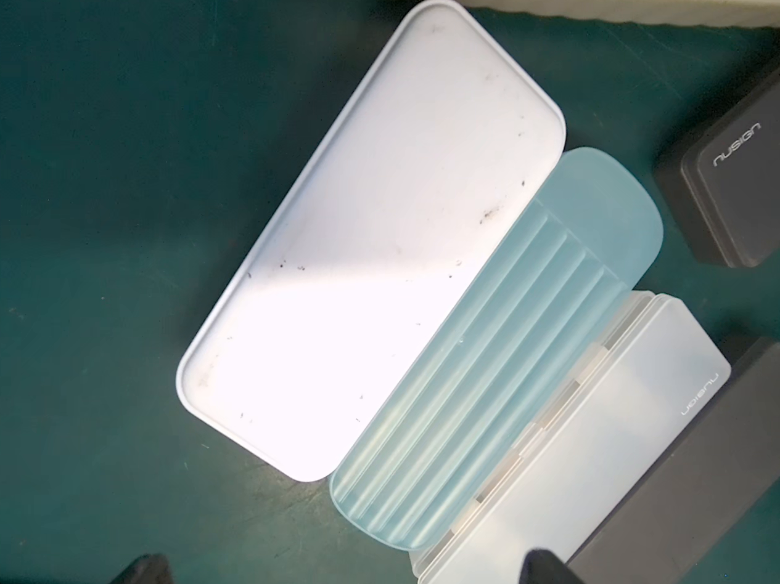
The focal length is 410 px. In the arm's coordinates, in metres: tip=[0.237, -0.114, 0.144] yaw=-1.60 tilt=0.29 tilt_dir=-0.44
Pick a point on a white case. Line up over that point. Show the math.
White case: pixel (654, 368)
Going straight down, the gripper lands at: (325, 377)
Gap right in the image ≈ 0.174 m
Gap up in the image ≈ -0.006 m (as if seen from straight overhead; perspective puts the point's pixel above the landing spot)
Image right, in the arm's axes = (cos(yaw), sin(yaw)) = (cos(-1.60), sin(-1.60)) = (-0.029, -1.000)
Image up, in the arm's axes = (-sin(yaw), cos(yaw)) = (1.000, -0.029)
Move = gap right * image right + gap up * image up = 0.174 * (-0.029, -1.000) + (-0.006) * (1.000, -0.029) = (-0.011, -0.174) m
Target = tip + move = (0.237, -0.114) + (-0.011, -0.174) = (0.226, -0.288) m
Length of the move = sqrt((-0.011)^2 + (-0.174)^2) = 0.174 m
Already lined up (within 0.02 m)? 0.174 >= 0.02, so no
